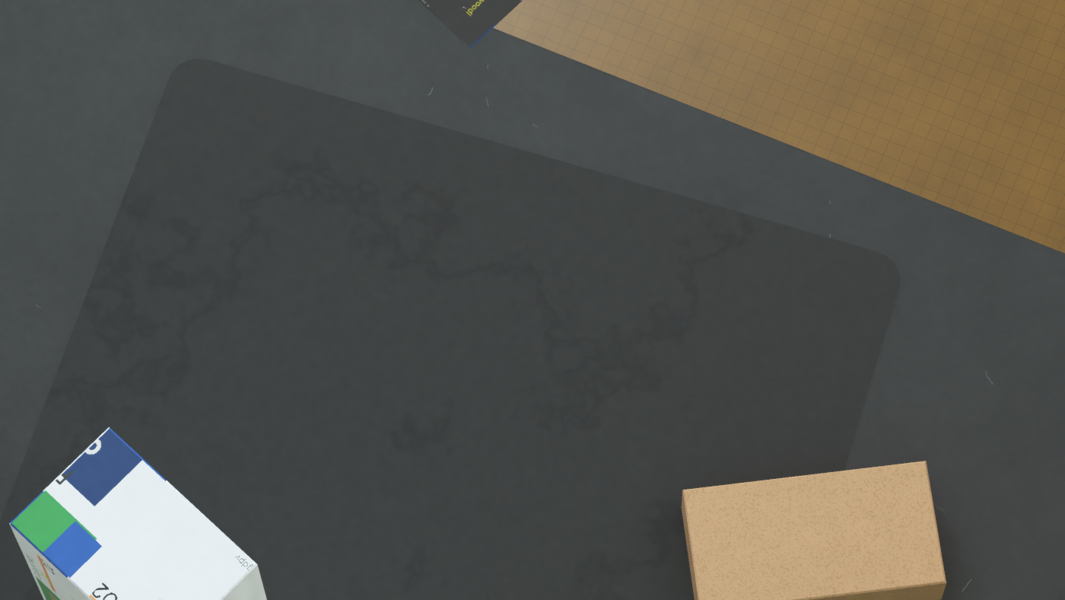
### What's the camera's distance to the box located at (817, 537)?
Depth: 184 cm.

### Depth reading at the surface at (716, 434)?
189 cm.

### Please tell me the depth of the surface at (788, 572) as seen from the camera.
It's about 183 cm away.

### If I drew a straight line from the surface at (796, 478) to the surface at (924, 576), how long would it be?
Around 8 cm, point to point.

